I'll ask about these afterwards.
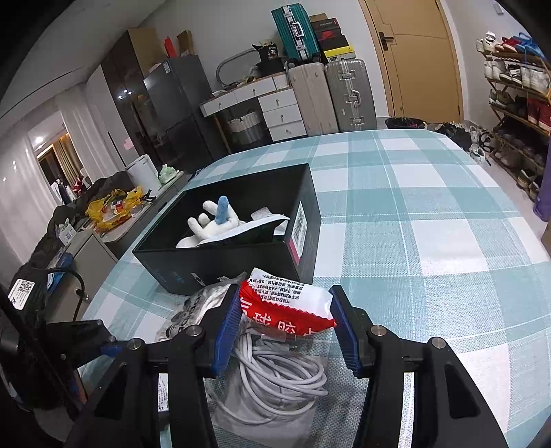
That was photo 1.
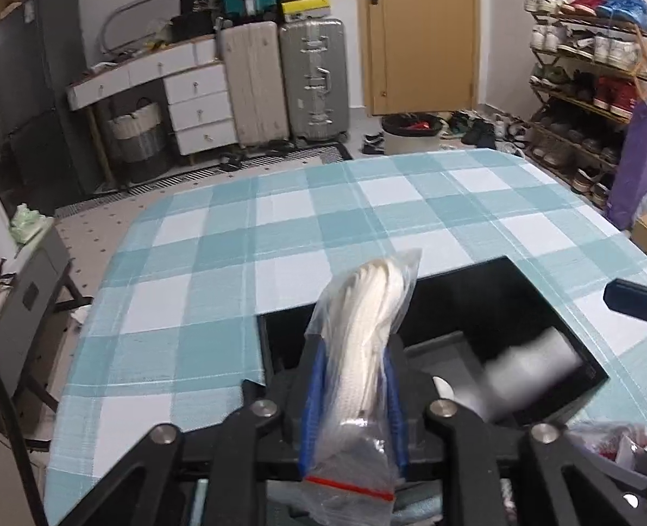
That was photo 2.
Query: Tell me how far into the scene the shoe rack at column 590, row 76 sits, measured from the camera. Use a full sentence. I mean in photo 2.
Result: The camera is 1.000 m from the shoe rack at column 590, row 76.
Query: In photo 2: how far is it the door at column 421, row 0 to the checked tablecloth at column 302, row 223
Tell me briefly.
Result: The distance is about 2.284 m.
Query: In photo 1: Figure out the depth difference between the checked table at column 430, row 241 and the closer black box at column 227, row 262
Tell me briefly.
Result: Something like 0.028 m.
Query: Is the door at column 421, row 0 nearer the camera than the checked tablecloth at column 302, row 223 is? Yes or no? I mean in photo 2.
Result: no
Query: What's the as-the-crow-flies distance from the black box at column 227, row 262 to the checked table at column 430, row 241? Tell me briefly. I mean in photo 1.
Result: Somewhere around 0.191 m.
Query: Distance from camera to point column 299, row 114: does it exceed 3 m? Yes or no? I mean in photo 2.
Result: no
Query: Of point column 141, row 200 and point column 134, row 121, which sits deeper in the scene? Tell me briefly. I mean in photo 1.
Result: Point column 134, row 121 is further away.
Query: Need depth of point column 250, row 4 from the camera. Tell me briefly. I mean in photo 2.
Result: Looks like 1.313 m.
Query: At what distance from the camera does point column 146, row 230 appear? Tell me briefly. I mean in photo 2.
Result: Roughly 0.436 m from the viewpoint.
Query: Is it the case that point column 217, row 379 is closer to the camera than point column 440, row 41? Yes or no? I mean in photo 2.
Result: yes
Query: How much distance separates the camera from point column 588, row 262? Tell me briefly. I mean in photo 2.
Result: Close to 0.296 m.
